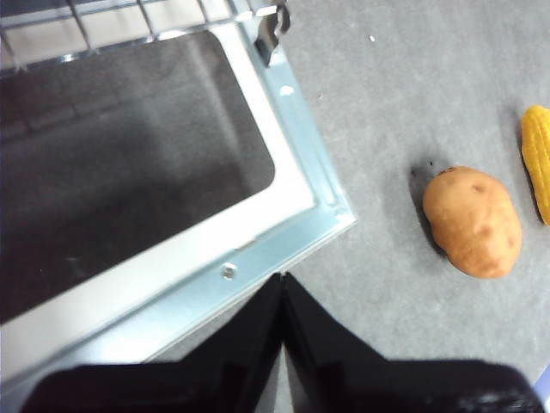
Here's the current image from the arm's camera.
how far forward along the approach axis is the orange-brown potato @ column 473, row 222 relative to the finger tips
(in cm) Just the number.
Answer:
16.2
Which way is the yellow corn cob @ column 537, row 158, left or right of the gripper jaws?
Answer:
right
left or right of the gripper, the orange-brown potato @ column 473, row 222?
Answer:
right
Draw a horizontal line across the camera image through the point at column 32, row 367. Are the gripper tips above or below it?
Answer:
above
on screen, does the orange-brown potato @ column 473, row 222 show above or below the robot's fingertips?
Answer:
above
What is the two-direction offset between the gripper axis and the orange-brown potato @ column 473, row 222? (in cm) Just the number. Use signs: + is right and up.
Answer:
[14.0, -4.1]
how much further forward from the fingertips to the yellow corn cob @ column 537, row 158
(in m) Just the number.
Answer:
0.283
